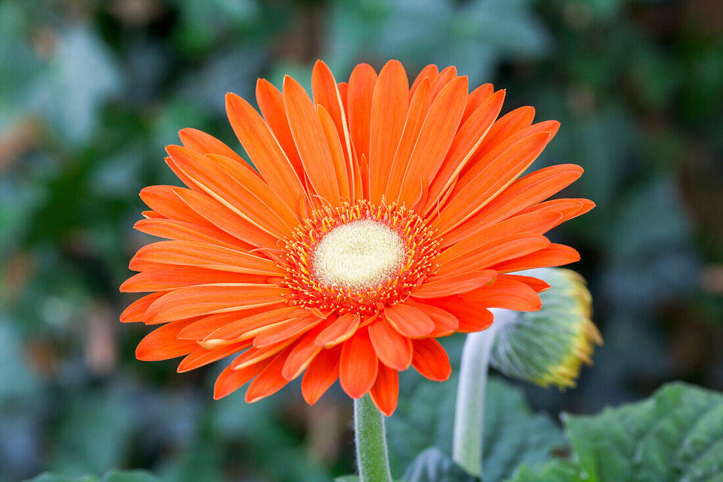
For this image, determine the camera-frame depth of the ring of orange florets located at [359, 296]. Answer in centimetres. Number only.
22.7
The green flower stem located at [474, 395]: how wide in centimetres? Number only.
0.5
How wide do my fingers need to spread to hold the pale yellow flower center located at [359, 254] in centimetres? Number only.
2.1
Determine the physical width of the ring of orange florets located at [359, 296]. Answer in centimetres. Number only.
3.4
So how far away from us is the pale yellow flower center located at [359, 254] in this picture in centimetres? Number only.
23.9
